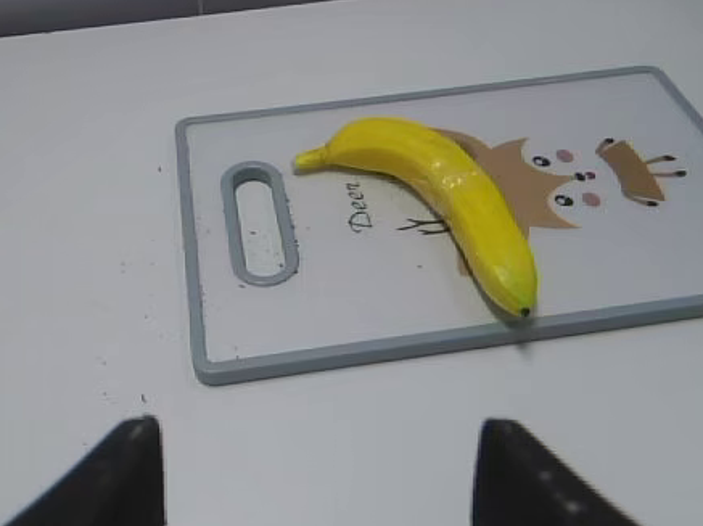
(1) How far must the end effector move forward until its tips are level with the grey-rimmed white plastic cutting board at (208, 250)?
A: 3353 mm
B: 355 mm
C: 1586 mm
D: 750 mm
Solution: B
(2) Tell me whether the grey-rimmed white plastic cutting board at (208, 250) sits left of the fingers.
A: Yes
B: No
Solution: A
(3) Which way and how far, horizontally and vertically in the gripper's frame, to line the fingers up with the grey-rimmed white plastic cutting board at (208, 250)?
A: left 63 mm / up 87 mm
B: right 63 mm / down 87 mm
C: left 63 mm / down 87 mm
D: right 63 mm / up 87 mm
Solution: C
